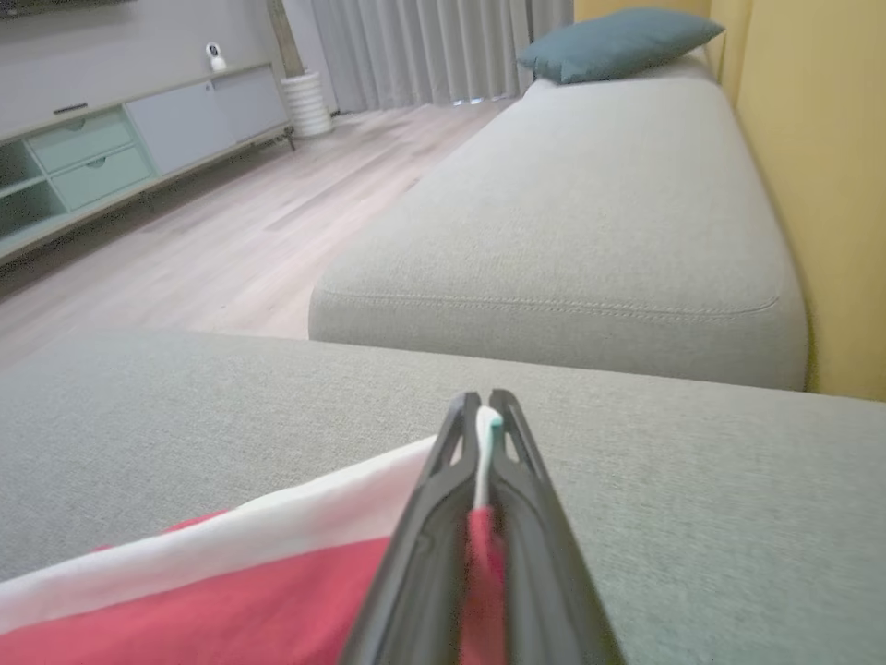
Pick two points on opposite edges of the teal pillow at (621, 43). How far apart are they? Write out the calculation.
Actual size ≈ 60.5 cm
Opposite edges: (520, 54), (721, 34)
Apparent size = √((721 - 520)² + (54 - 34)²) = 202 px
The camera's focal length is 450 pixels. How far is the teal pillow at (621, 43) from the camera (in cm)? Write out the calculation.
Depth = focal length × actual size / apparent size = 450 × 60.5 / 202 = 134.8 cm
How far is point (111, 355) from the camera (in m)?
0.429
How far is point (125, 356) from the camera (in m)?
0.420
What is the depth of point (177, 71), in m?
2.417
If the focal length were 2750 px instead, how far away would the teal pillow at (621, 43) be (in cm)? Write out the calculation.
Depth = focal length × actual size / apparent size = 2750 × 60.5 / 202 = 823.6 cm
